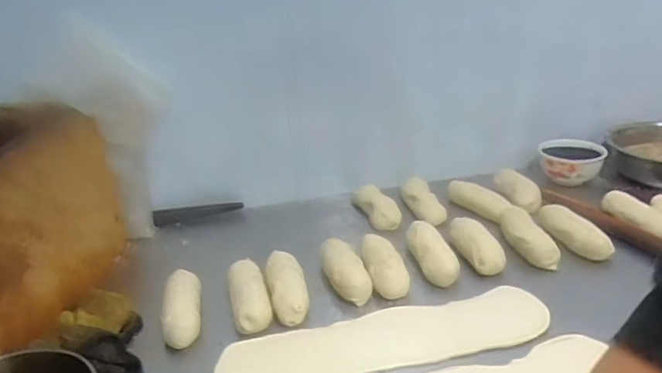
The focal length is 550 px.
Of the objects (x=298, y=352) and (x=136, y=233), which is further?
(x=136, y=233)

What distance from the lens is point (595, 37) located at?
3.955 feet

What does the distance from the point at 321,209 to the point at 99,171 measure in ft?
1.189

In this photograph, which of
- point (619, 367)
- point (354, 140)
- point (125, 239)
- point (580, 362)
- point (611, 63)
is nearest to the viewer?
point (619, 367)

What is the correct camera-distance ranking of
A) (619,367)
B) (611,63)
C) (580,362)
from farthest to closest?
(611,63) > (580,362) > (619,367)

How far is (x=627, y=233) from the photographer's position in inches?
30.90

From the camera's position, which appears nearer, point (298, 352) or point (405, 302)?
point (298, 352)

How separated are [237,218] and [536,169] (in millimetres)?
573

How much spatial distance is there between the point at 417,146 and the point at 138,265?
65.9 cm

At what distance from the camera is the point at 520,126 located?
52.80 inches

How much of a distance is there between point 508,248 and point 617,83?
80.0 cm

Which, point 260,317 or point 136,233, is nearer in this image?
point 260,317

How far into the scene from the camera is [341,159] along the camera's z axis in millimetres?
1170

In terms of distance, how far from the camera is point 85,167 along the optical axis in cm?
74.4

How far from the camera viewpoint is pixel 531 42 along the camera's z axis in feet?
3.686

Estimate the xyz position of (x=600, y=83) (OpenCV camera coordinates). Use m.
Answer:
(0.655, -0.249, 1.345)

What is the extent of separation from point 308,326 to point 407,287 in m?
0.136

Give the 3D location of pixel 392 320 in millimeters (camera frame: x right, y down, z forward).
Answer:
(72, 157, 647)

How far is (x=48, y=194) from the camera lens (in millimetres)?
660

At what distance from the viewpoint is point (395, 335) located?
62.3 cm

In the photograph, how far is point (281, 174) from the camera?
111.2 cm

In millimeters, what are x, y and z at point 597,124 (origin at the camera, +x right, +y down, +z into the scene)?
(686, -158, 1424)

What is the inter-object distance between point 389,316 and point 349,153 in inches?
21.98
